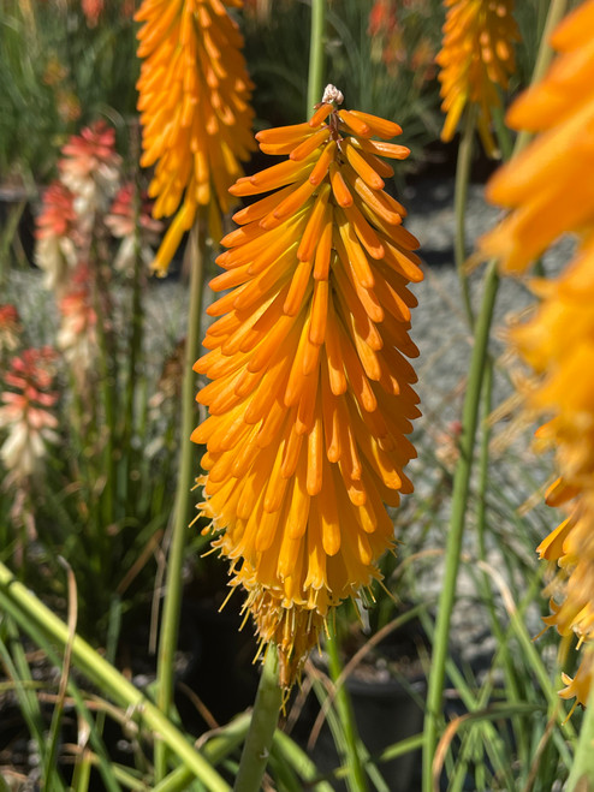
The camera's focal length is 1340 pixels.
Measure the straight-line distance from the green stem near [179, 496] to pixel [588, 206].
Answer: 257 mm
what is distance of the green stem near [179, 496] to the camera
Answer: 463 mm
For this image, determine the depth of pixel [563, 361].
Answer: 234 mm
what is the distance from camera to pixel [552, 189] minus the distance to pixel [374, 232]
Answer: -92 mm
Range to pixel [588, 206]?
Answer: 233 mm
